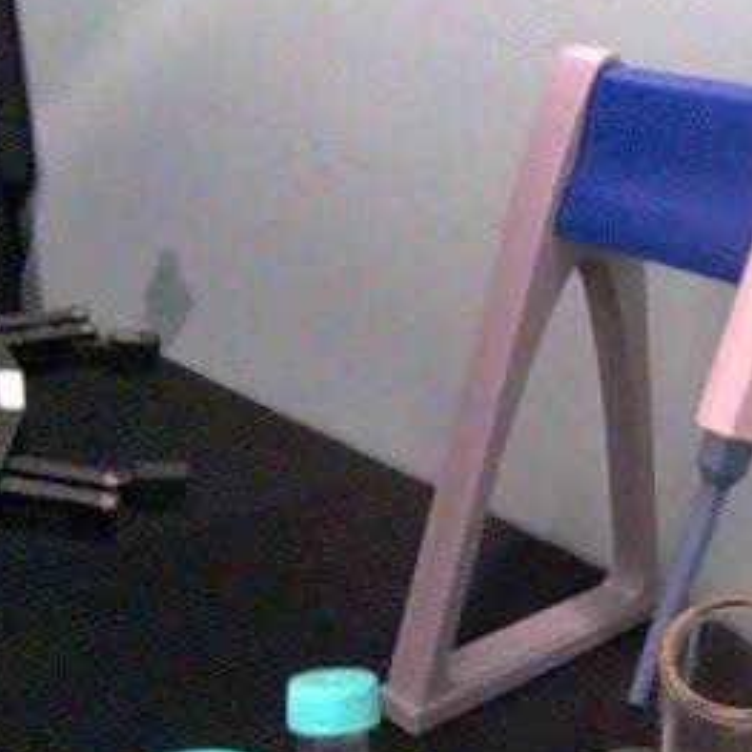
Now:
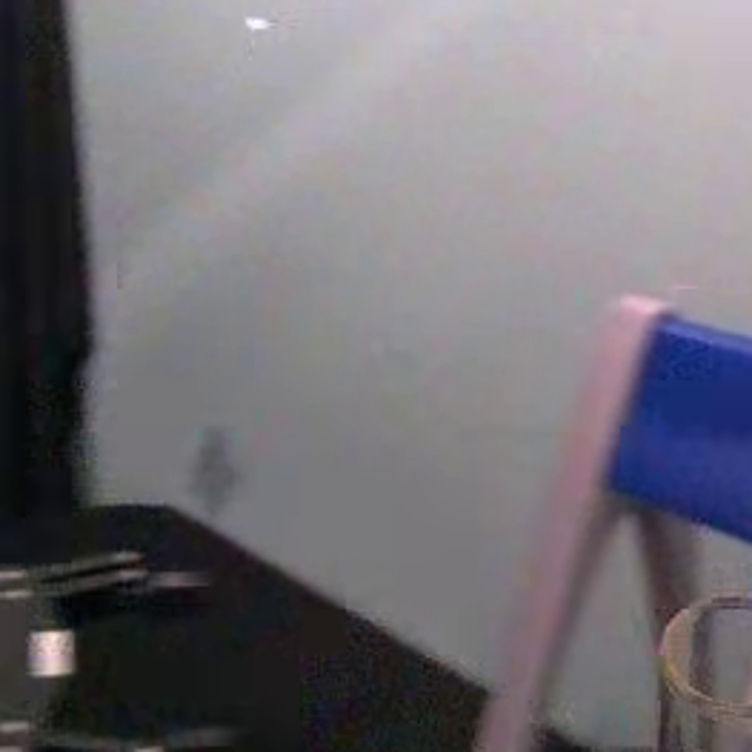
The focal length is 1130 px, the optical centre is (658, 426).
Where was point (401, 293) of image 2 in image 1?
[346, 94]
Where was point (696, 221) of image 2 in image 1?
out of view
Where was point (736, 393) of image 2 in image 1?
[678, 129]
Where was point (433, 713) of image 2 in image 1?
[389, 511]
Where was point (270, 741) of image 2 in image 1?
[227, 534]
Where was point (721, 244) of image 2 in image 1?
[667, 17]
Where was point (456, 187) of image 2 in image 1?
out of view
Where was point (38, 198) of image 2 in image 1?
out of view
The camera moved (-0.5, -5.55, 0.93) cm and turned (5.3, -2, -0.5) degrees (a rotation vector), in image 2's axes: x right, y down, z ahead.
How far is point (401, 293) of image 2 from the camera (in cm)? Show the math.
In image 1: (346, 94)
Lens distortion: small
Without the rotation = (346, 94) rotated by (-5.3, 2, 0.5) degrees = (397, 205)
Shift in y = 205 − 293 = -88 px
Pixels from centre = 205 − 426 = -221 px
Depth = (focal length × move down − pixels from centre × move ahead) / shift = (1130 × (-5.55) − (-221) × 0.93) / (-88) = (-6271.5 − (-205.53)) / (-88) = -6065.97 / (-88) = 68.9 cm
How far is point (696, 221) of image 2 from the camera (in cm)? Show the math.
In image 1: out of view, so can't triangulate
Depth by eye ≈ 53.3 cm
